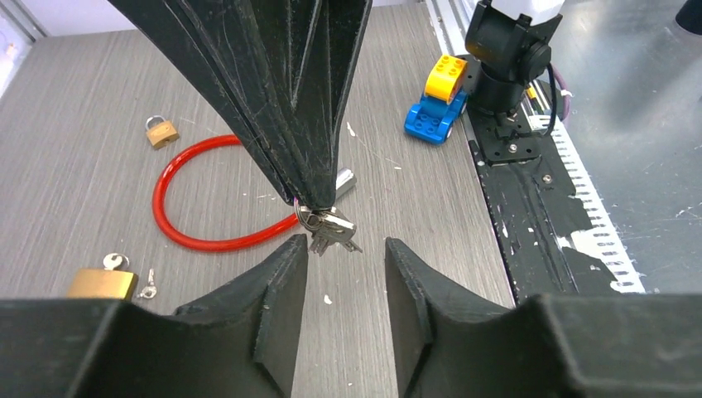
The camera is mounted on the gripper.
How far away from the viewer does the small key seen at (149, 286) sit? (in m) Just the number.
0.393
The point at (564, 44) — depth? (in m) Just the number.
0.552
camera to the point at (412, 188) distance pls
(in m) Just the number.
0.437
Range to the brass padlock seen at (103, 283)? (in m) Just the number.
0.381
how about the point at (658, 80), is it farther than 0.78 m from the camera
no
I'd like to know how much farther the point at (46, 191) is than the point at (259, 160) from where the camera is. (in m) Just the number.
0.352
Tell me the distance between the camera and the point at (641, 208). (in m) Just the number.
0.404
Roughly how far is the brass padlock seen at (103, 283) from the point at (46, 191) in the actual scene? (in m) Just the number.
0.188
